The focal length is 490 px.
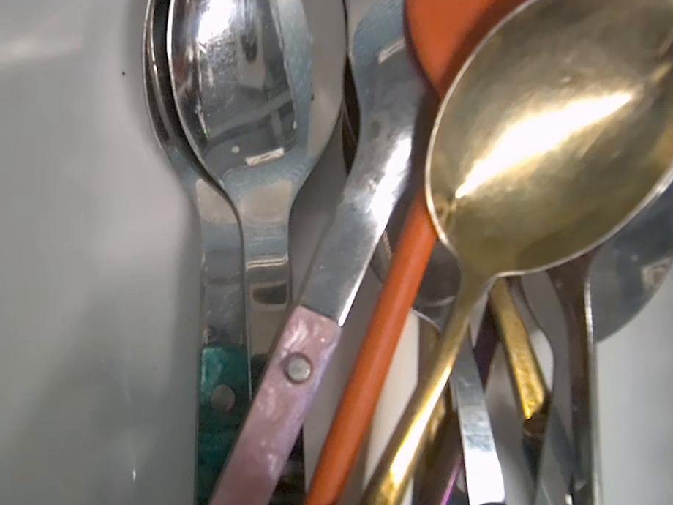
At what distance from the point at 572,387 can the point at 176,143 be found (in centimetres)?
10.0

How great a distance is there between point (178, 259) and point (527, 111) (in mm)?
82

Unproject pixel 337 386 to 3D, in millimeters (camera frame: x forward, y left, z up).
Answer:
(119, 1, -30)

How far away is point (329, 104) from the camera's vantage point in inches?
4.47

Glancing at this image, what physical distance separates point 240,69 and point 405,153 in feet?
0.129

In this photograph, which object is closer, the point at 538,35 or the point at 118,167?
the point at 538,35

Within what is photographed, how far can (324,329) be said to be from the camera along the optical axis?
0.351 ft

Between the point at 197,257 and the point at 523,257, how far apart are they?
0.239 ft

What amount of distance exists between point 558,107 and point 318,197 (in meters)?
0.048

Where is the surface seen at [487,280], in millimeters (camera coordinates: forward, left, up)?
(107, -28, -6)

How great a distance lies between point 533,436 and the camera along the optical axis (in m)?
0.123

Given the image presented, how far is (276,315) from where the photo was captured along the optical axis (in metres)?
0.117

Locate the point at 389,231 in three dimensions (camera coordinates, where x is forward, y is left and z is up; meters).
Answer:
(0.116, -0.010, 0.004)

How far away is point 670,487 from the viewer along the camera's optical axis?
139mm

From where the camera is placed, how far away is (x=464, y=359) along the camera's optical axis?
11.8 cm

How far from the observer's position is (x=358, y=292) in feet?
0.379

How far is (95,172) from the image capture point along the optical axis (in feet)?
0.403

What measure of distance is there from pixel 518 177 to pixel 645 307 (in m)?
0.059

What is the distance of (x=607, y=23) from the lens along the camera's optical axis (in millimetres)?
104
